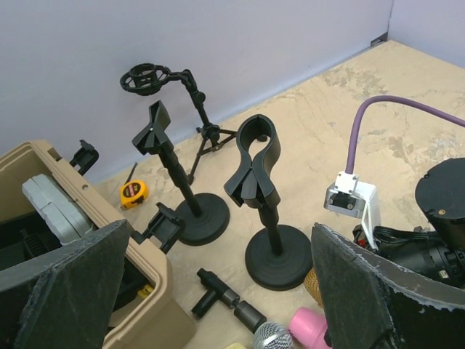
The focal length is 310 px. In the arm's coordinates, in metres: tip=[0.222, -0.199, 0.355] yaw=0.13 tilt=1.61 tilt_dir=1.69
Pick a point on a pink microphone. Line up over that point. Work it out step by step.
Pink microphone: at (308, 323)
Where the gripper would land: below the picture
Gap right in the picture ≈ 0.028 m
Gap up in the picture ≈ 0.054 m
Picture right, in the arm's axes = (cos(yaw), sin(yaw)) = (cos(0.13), sin(0.13)) = (0.992, 0.130)
Picture up, in the arm's axes = (-sin(yaw), cos(yaw)) = (-0.130, 0.992)
Move = gap right · picture right + gap up · picture up = 0.028 · (0.992, 0.130) + 0.054 · (-0.130, 0.992) = (0.021, 0.057) m
New position = tip + move = (0.222, -0.199) + (0.021, 0.057) = (0.243, -0.142) m
Length of the move = √(0.021² + 0.057²) = 0.061 m
Lined up before the move (within 0.02 m)? 0.061 ≥ 0.02, so no
